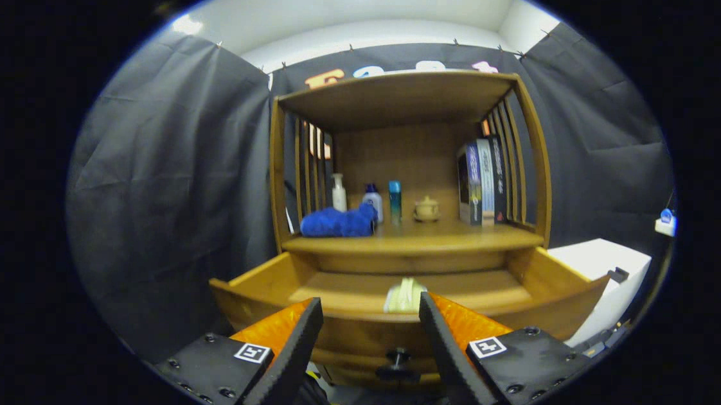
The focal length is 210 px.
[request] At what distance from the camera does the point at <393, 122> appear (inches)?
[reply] 25.2 inches
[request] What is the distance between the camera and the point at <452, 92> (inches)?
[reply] 15.4 inches
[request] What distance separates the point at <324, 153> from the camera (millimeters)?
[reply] 683 millimeters
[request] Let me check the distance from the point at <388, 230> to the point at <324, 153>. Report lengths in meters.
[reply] 0.370 meters
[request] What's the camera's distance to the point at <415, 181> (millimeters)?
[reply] 678 millimeters
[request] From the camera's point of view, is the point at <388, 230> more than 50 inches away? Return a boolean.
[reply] False
